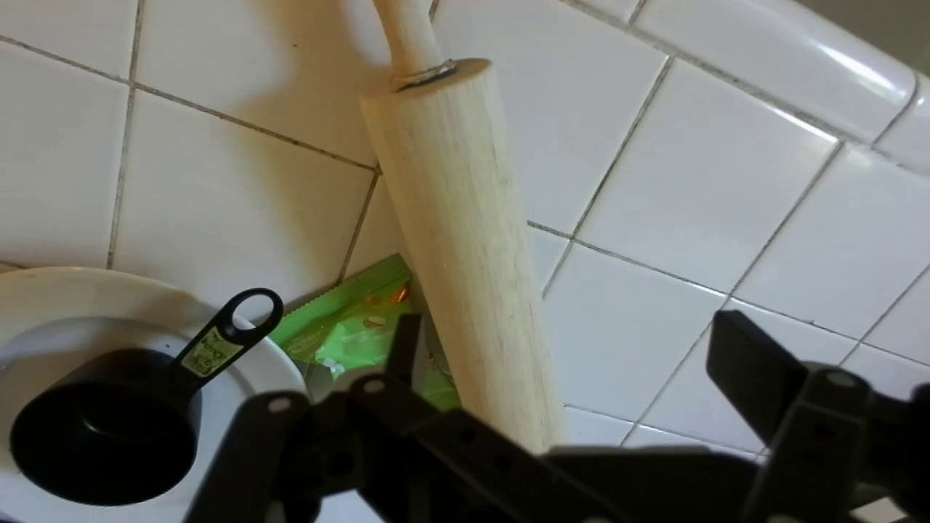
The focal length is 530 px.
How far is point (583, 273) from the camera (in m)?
0.304
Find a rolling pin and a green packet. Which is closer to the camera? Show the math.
Rolling pin: at (434, 110), depth ≈ 19.9 cm
Green packet: at (334, 335), depth ≈ 28.7 cm
Depths: 19.9 < 28.7
Closer: rolling pin
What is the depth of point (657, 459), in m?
0.094
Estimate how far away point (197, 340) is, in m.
0.249
